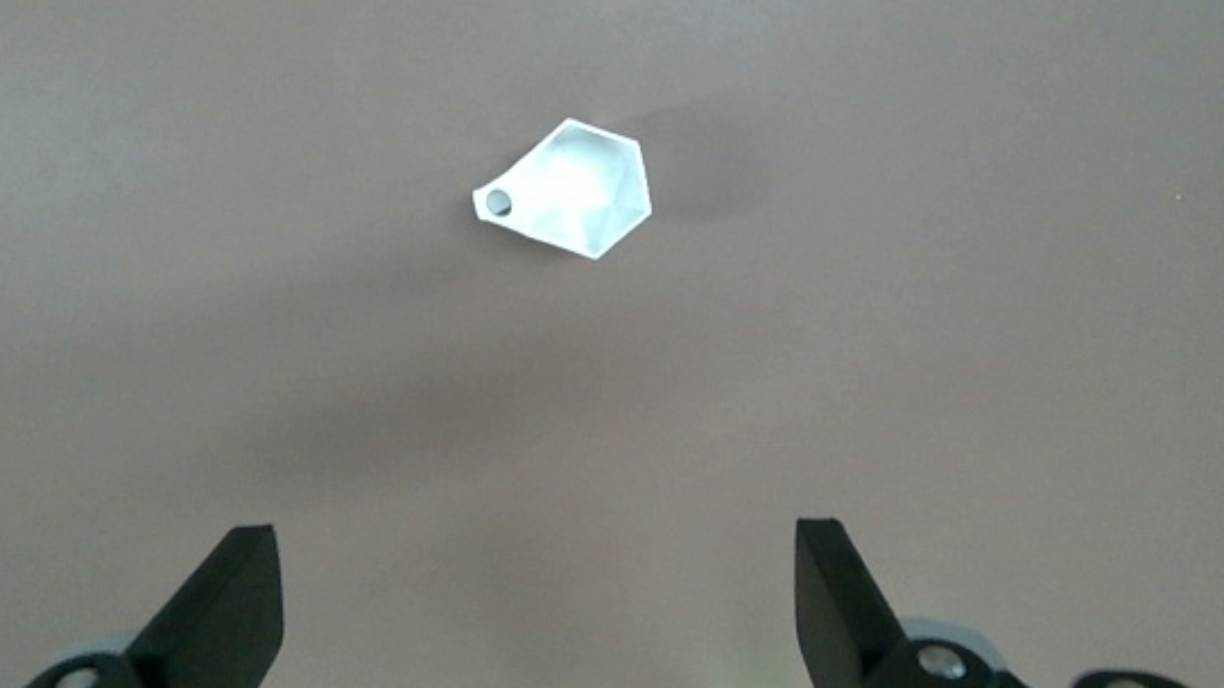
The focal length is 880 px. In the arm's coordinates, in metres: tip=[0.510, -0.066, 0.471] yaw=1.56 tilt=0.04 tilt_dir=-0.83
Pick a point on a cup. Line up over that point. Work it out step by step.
Cup: pixel (571, 188)
Spot straight below the gripper: (593, 218)
Error right in the picture ≈ -0.014 m
Error up in the picture ≈ 0.019 m
Picture right, in the arm's axes = (cos(yaw), sin(yaw)) = (cos(1.56), sin(1.56)) = (0.011, 1.000)
Picture up, in the arm's axes = (-sin(yaw), cos(yaw)) = (-1.000, 0.011)
Move = error right × picture right + error up × picture up = -0.014 × (0.011, 1.000) + 0.019 × (-1.000, 0.011) = (-0.019, -0.014) m
New position = tip + move = (0.510, -0.066) + (-0.019, -0.014) = (0.491, -0.080) m
Distance to move = √((-0.019)² + (-0.014)²) = 0.024 m
Lined up to begin with (within 0.02 m)? 0.024 ≥ 0.02, so no
